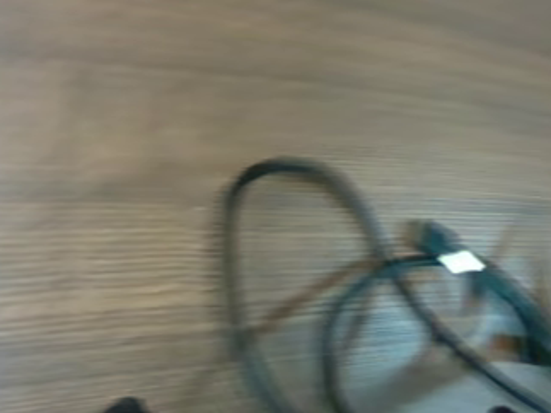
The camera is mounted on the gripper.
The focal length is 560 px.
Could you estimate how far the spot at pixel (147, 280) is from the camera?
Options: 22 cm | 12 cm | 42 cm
22 cm
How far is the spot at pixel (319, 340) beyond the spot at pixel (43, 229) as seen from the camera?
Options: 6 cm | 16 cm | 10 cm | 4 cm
4 cm
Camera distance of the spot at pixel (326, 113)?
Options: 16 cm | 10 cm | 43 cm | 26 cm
26 cm
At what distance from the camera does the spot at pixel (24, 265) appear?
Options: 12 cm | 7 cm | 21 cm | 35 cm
21 cm
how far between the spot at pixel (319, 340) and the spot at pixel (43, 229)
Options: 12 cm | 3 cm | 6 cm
12 cm
